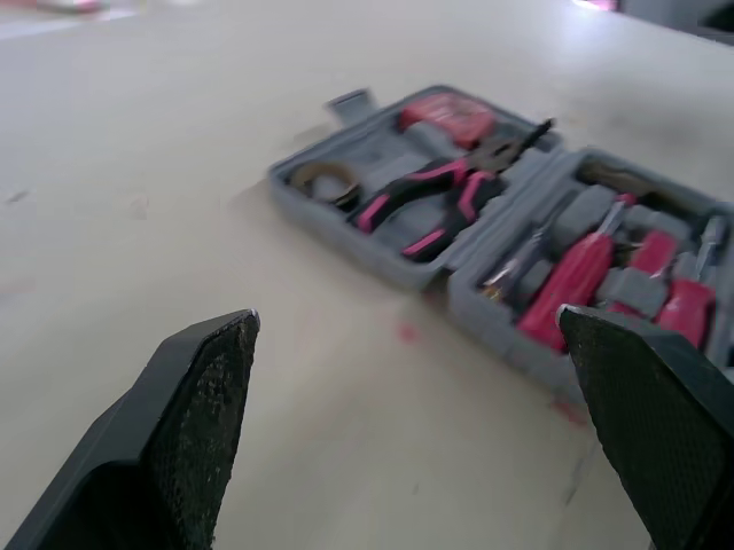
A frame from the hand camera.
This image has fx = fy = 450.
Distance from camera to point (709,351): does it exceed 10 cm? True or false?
True.
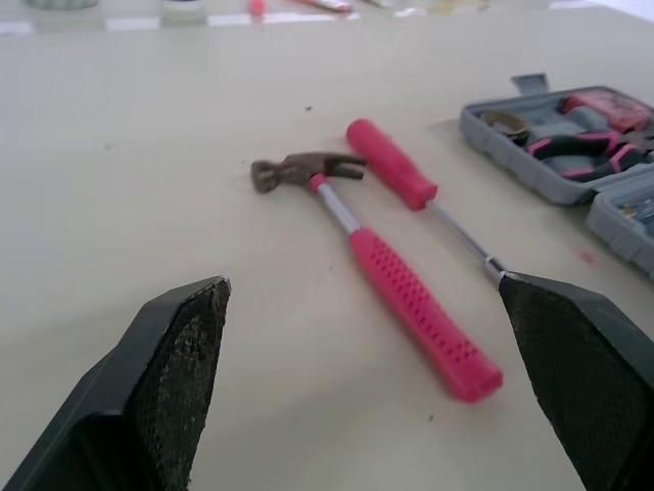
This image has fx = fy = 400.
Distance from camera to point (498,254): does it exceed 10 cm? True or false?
True.
